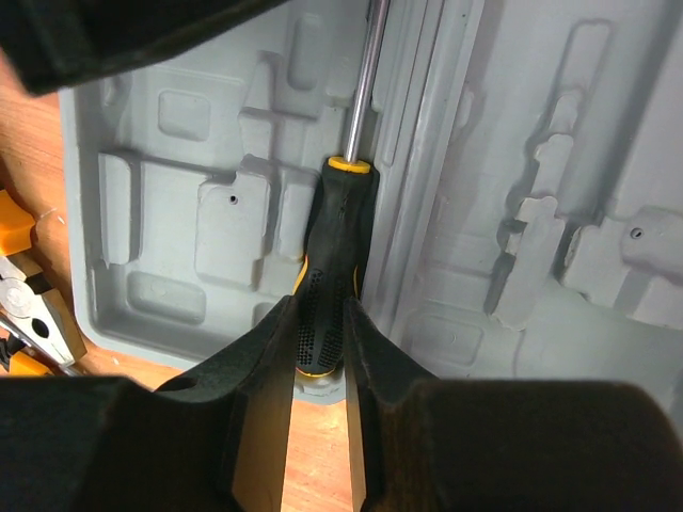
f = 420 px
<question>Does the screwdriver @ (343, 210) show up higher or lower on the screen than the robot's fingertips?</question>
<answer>higher</answer>
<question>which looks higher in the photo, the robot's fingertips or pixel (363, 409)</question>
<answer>the robot's fingertips</answer>
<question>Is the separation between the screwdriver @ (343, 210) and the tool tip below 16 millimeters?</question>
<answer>no</answer>
